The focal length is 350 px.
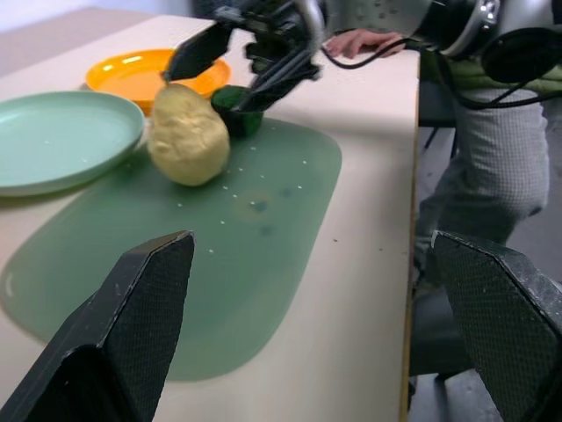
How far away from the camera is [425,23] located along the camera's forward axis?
0.301 meters

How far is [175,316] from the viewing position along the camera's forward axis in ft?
0.277

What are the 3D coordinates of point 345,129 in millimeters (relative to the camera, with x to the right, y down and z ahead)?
(79, -101, 424)

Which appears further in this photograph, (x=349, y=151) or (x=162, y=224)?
(x=349, y=151)

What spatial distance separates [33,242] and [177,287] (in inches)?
9.40

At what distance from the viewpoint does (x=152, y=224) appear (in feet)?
0.923

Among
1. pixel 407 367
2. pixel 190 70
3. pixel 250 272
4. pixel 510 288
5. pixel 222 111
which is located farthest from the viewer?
pixel 222 111

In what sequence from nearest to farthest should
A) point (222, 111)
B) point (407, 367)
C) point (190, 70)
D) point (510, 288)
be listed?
1. point (510, 288)
2. point (407, 367)
3. point (190, 70)
4. point (222, 111)

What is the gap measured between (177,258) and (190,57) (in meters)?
0.256

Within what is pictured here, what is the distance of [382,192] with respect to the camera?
333 millimetres

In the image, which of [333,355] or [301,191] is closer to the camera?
[333,355]

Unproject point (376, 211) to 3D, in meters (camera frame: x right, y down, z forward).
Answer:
(0.086, -0.001, 0.313)

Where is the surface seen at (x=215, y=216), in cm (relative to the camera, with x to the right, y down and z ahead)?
(-5.4, 0.4, 29.2)

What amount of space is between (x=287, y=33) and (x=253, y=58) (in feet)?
0.206

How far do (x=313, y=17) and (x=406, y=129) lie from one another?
215 millimetres

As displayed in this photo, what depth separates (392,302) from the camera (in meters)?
0.241

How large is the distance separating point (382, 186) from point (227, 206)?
0.152m

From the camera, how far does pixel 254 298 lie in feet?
0.771

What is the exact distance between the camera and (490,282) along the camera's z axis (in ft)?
0.246

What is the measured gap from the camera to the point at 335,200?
0.321 metres

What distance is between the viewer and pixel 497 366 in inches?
2.84

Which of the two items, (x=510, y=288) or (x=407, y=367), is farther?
(x=407, y=367)

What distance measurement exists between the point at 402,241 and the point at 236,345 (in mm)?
160
